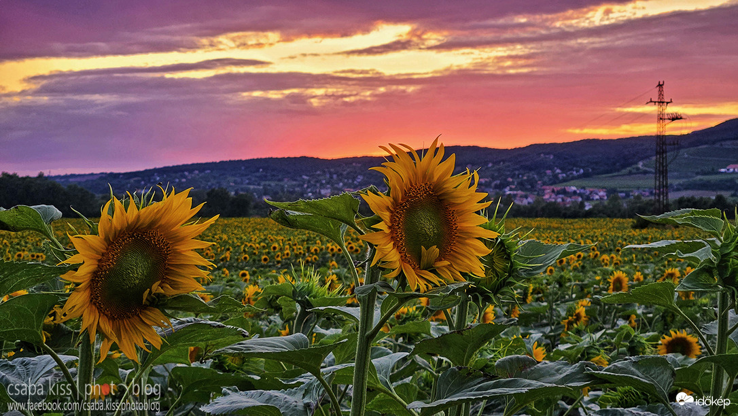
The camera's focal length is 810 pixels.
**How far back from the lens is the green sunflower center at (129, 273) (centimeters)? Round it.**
About 106 cm

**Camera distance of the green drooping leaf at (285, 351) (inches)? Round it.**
About 40 in

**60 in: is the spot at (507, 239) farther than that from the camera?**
No

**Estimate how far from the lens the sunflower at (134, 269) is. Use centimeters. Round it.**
About 106 cm

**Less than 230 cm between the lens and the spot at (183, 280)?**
Yes

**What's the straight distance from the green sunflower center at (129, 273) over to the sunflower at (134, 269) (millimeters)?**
About 8 mm

